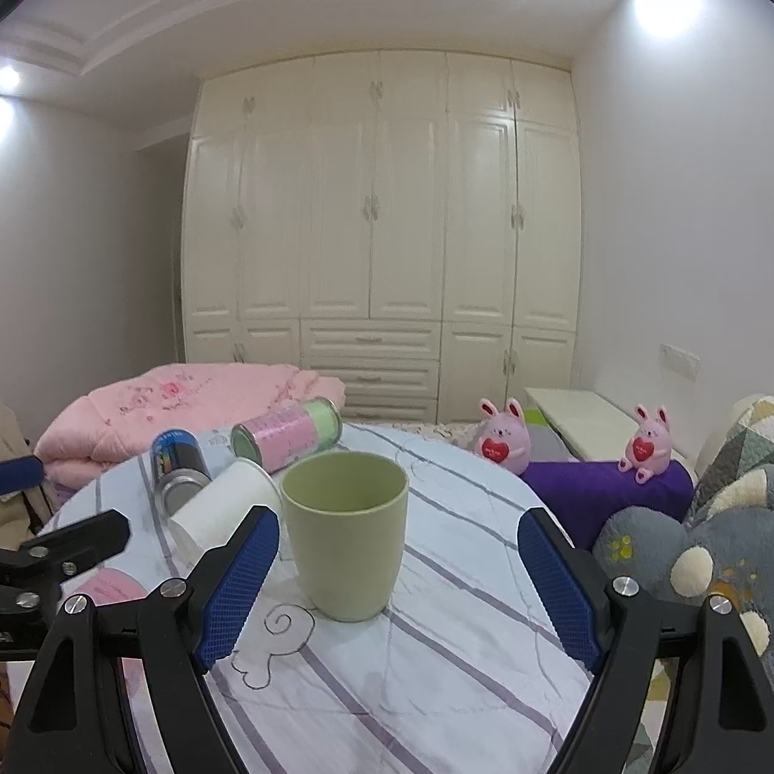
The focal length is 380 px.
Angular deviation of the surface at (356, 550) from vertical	4 deg
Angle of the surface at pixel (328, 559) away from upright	4 deg
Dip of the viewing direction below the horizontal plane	15 deg
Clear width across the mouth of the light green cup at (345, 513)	7.2 cm
